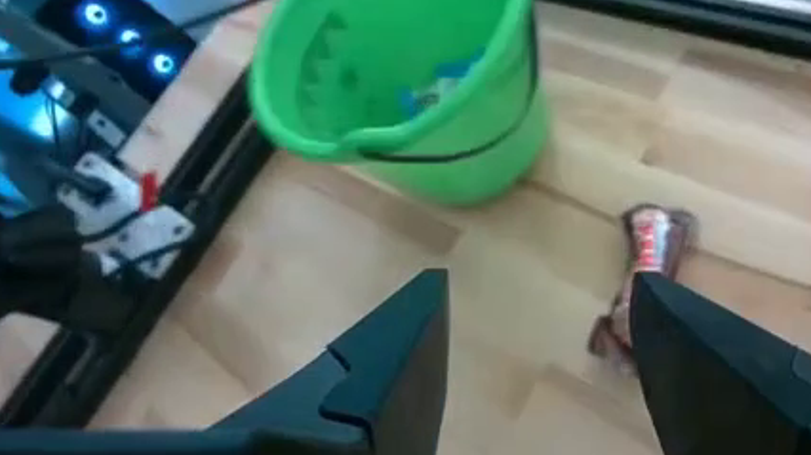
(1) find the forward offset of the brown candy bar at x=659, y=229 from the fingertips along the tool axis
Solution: roughly 8.4 in
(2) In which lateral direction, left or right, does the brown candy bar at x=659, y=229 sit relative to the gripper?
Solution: right
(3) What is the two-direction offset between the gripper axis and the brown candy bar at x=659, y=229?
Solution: 3.0 in to the right, 3.1 in down
